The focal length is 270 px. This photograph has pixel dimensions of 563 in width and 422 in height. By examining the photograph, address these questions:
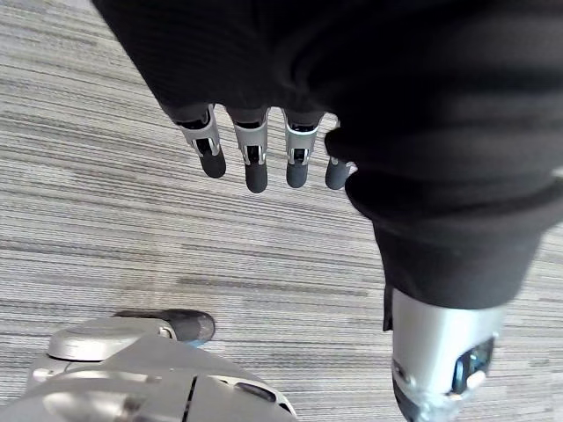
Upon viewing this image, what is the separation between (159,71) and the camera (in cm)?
7.8

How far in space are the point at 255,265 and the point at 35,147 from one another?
0.454 meters

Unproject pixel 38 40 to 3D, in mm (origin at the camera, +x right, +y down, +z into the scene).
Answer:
(-473, -345, 493)

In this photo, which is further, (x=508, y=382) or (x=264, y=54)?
(x=508, y=382)

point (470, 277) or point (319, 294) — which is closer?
point (470, 277)

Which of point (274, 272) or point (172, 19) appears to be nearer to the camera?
point (172, 19)

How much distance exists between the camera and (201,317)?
0.506 metres

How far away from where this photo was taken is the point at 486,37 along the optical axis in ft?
0.130

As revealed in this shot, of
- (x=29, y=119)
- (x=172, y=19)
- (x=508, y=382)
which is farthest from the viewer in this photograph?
(x=508, y=382)

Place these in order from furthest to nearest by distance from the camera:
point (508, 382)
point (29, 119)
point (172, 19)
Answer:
point (508, 382), point (29, 119), point (172, 19)

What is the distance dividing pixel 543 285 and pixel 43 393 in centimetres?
106.5

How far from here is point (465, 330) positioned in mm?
77

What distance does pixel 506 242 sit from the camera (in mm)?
60

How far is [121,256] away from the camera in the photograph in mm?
498

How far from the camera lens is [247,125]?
14.3 cm

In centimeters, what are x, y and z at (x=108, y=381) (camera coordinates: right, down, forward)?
(-9.7, 8.6, 14.5)

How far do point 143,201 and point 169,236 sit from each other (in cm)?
8.3

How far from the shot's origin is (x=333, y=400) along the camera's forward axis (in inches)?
22.51

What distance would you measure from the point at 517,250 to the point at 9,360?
0.685 meters

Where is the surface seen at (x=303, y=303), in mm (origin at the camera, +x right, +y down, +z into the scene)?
(31, 176, 576)

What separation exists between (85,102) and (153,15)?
595 mm

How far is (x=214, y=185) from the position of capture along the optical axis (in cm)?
55.2

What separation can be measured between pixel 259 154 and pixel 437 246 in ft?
0.418
